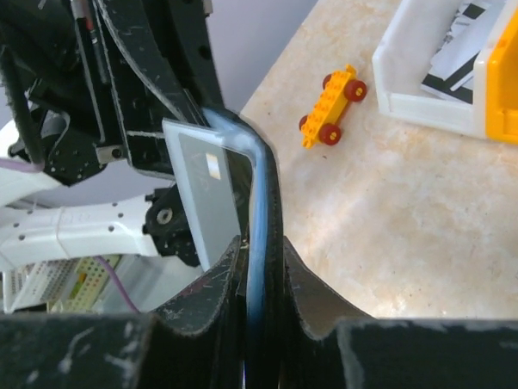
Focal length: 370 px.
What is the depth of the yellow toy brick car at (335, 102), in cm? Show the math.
Real size ≈ 11.3 cm
Endpoints: (310, 147), (355, 70)
Apparent size = sqrt((355 - 310)^2 + (147 - 70)^2) = 89 px
Depth = focal length * real size / apparent size = 370 * 11.3 / 89 = 47.0 cm
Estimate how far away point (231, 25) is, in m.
0.66
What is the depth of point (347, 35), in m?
0.55
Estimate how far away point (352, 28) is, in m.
0.54
